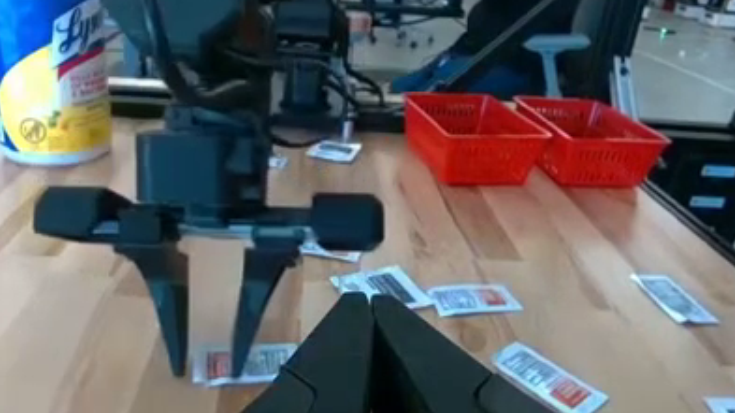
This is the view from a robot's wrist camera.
- distance from camera to the point at (711, 367)? Use millimeters. Roughly is fine. Don't use digits.
- Three hundred ninety-one millimetres
- Estimate the camera's range to the point at (30, 88). Use millimeters. Roughly is fine. Don't use digits.
- Five hundred thirty-one millimetres
- I'd like the distance from the camera to the point at (0, 191). Use millimeters. Roughly is fine. Don't use digits.
- Five hundred eight millimetres
- quick q: the point at (101, 107) under 300 millimetres from the cam? Answer yes or no.
- No
- the depth at the point at (685, 23)? Use millimeters. Roughly is fine. Don't use digits.
- Five thousand two hundred eighteen millimetres
- What's the depth to the point at (440, 204)? Use millimeters. Roughly is fine. Don't use digits.
- Five hundred seventy-six millimetres
